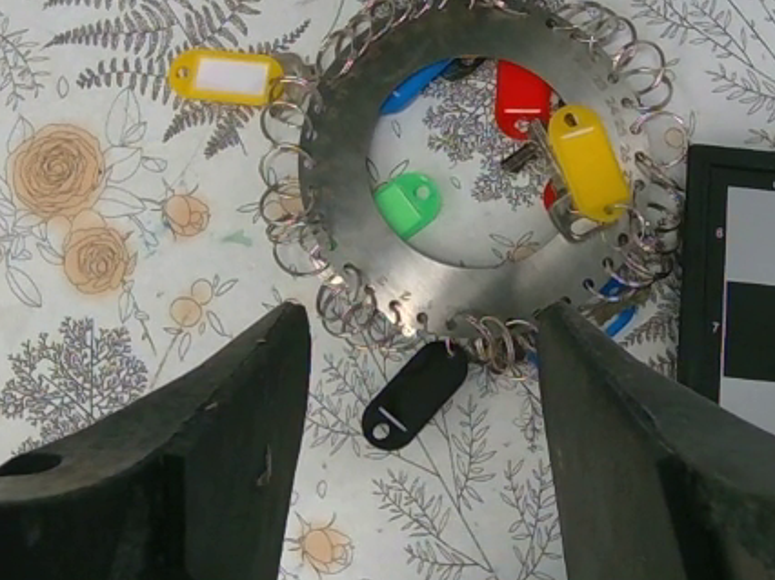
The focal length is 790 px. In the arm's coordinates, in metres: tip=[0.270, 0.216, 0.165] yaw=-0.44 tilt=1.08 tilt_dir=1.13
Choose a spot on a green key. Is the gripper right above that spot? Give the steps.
Green key: at (410, 195)
Going straight down, the gripper lands at: (427, 354)
Offset right in the image ≈ -0.007 m
Offset up in the image ≈ 0.063 m
Image right, in the arm's axes = (cos(yaw), sin(yaw)) = (cos(-0.44), sin(-0.44)) = (0.905, -0.426)
Image up, in the arm's axes = (-sin(yaw), cos(yaw)) = (0.426, 0.905)
Move = offset right × image right + offset up × image up = -0.007 × (0.905, -0.426) + 0.063 × (0.426, 0.905) = (0.021, 0.060) m
Goal = tip + move = (0.270, 0.216) + (0.021, 0.060) = (0.291, 0.276) m
Length of the move = √(0.021² + 0.060²) = 0.064 m
Lined up (within 0.02 m)? 0.064 ≥ 0.02, so no
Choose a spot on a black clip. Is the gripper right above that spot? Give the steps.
Black clip: at (421, 388)
Going straight down, the gripper lands at: (427, 354)
Offset right in the image ≈ -0.002 m
Offset up in the image ≈ -0.012 m
Image right, in the arm's axes = (cos(yaw), sin(yaw)) = (cos(-0.44), sin(-0.44)) = (0.905, -0.426)
Image up, in the arm's axes = (-sin(yaw), cos(yaw)) = (0.426, 0.905)
Move = offset right × image right + offset up × image up = -0.002 × (0.905, -0.426) + (-0.012) × (0.426, 0.905) = (-0.007, -0.010) m
Goal = tip + move = (0.270, 0.216) + (-0.007, -0.010) = (0.263, 0.206) m
Length of the move = √((-0.007)² + (-0.010)²) = 0.012 m
Lined up (within 0.02 m)? 0.012 < 0.02, so yes
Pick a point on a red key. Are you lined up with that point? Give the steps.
Red key: at (523, 97)
Going straight down, the gripper lands at: (427, 354)
Offset right in the image ≈ 0.039 m
Offset up in the image ≈ 0.103 m
Image right, in the arm's axes = (cos(yaw), sin(yaw)) = (cos(-0.44), sin(-0.44)) = (0.905, -0.426)
Image up, in the arm's axes = (-sin(yaw), cos(yaw)) = (0.426, 0.905)
Move = offset right × image right + offset up × image up = 0.039 × (0.905, -0.426) + 0.103 × (0.426, 0.905) = (0.079, 0.077) m
Goal = tip + move = (0.270, 0.216) + (0.079, 0.077) = (0.349, 0.293) m
Length of the move = √(0.079² + 0.077²) = 0.110 m
Lined up (within 0.02 m)? 0.110 ≥ 0.02, so no
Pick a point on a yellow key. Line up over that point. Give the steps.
Yellow key: at (575, 131)
Going straight down, the gripper lands at: (427, 354)
Offset right in the image ≈ 0.059 m
Offset up in the image ≈ 0.086 m
Image right, in the arm's axes = (cos(yaw), sin(yaw)) = (cos(-0.44), sin(-0.44)) = (0.905, -0.426)
Image up, in the arm's axes = (-sin(yaw), cos(yaw)) = (0.426, 0.905)
Move = offset right × image right + offset up × image up = 0.059 × (0.905, -0.426) + 0.086 × (0.426, 0.905) = (0.090, 0.053) m
Goal = tip + move = (0.270, 0.216) + (0.090, 0.053) = (0.360, 0.269) m
Length of the move = √(0.090² + 0.053²) = 0.104 m
Lined up already (within 0.02 m)? 0.104 ≥ 0.02, so no
